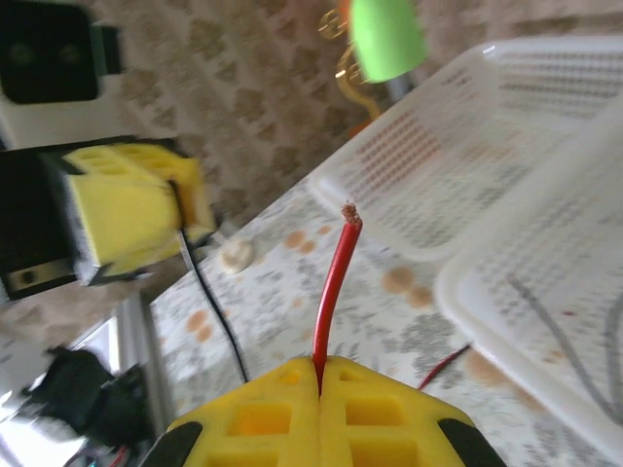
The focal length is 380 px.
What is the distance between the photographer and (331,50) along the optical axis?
0.768 metres

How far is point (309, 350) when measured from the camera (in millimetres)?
453

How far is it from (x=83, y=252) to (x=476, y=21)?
0.683 meters

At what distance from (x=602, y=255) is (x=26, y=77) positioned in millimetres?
447

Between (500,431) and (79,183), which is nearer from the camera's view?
(79,183)

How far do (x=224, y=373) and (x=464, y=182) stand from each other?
41.0cm

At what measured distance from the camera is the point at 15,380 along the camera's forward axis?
15.50 inches

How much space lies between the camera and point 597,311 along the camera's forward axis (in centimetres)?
32.4

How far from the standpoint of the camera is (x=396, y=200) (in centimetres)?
55.9

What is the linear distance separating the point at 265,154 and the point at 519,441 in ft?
2.126

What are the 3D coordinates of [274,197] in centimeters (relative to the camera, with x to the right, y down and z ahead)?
(-8.6, -7.7, 83.7)

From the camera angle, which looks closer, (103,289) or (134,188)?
(134,188)

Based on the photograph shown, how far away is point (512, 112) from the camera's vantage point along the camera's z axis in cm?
55.7

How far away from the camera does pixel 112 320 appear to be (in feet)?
2.403

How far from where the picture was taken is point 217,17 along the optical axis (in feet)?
2.145

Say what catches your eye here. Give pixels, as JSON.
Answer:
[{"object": "red cable", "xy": [333, 282]}, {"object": "black cable", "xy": [216, 311]}]

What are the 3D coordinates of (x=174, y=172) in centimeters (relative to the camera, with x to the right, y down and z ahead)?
(-5.4, -2.4, 14.8)

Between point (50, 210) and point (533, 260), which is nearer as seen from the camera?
point (50, 210)
